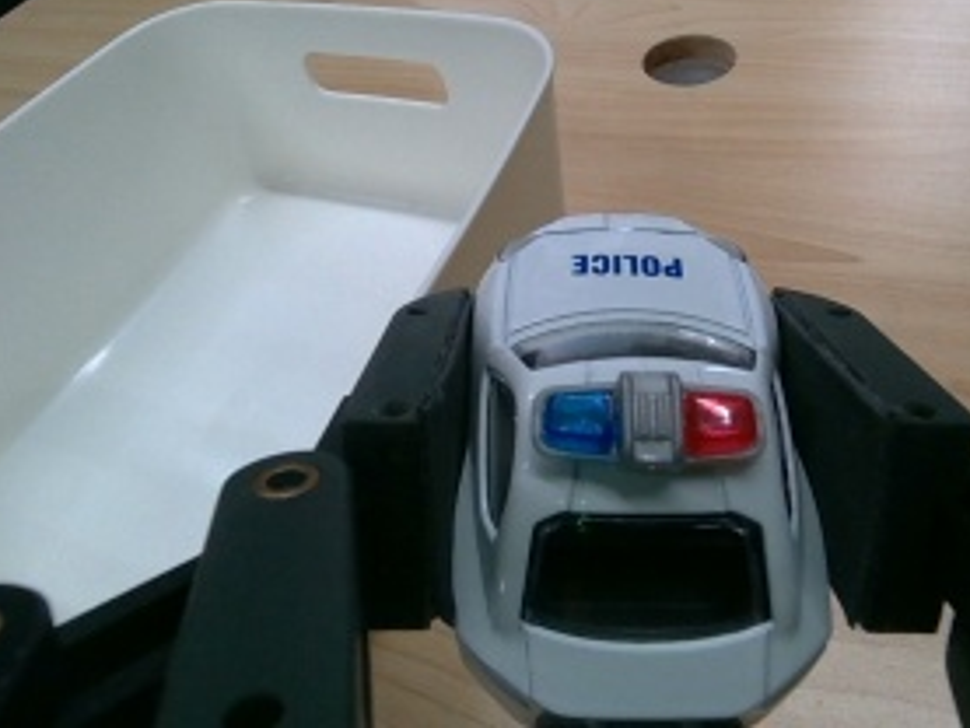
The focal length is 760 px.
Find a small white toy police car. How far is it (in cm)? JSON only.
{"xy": [642, 586], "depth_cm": 7.5}
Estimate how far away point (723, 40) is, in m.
0.416
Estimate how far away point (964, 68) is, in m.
0.369
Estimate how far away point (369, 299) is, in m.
0.322
